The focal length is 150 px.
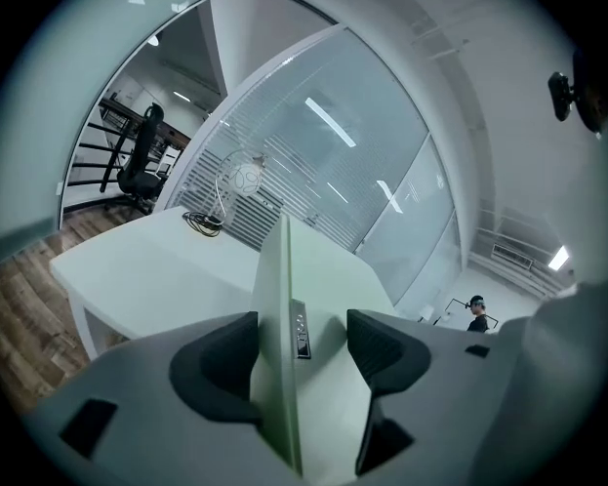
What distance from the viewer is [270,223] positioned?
28.26 inches

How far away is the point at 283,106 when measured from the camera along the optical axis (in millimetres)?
539

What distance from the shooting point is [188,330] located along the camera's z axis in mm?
46

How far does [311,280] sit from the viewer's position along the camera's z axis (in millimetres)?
103

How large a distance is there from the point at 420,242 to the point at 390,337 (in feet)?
5.05

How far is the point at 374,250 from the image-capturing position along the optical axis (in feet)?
3.22

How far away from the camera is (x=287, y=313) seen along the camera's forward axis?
7.7 centimetres

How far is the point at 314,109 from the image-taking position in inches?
22.92

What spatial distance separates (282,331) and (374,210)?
974mm

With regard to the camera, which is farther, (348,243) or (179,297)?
(348,243)

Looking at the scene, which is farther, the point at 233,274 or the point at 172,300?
the point at 233,274

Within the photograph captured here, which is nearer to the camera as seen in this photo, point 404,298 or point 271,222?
point 271,222

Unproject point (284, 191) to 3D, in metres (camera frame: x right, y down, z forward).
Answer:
(-0.094, -0.249, 0.686)

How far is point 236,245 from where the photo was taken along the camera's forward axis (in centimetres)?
61.0

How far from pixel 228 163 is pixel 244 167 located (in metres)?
0.18

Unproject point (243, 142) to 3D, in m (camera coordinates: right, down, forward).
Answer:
(-0.268, -0.445, 0.551)

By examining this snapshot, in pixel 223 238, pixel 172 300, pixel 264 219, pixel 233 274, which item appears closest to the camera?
pixel 172 300

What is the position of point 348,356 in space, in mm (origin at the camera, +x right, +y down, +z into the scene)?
(30, 76, 82)

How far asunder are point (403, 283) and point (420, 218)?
0.66 m

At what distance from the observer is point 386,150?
0.77 metres

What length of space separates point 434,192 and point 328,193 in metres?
1.11

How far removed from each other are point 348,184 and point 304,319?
2.711 feet

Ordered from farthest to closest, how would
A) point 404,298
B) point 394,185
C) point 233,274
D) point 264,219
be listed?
point 404,298 > point 394,185 > point 264,219 > point 233,274
